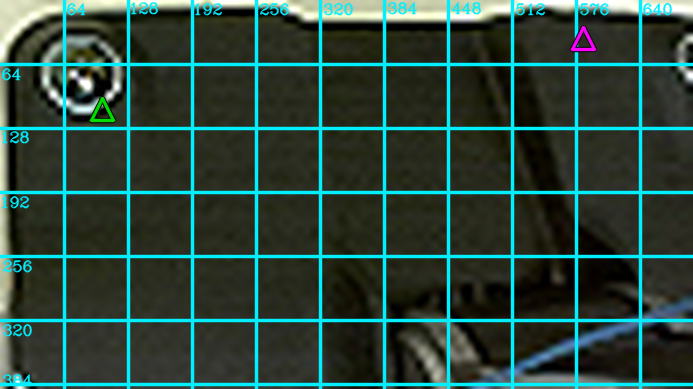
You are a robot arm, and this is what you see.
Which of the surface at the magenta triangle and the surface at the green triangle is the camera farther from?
That's the surface at the magenta triangle.

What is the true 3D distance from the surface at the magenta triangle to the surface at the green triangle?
About 41.1 cm.

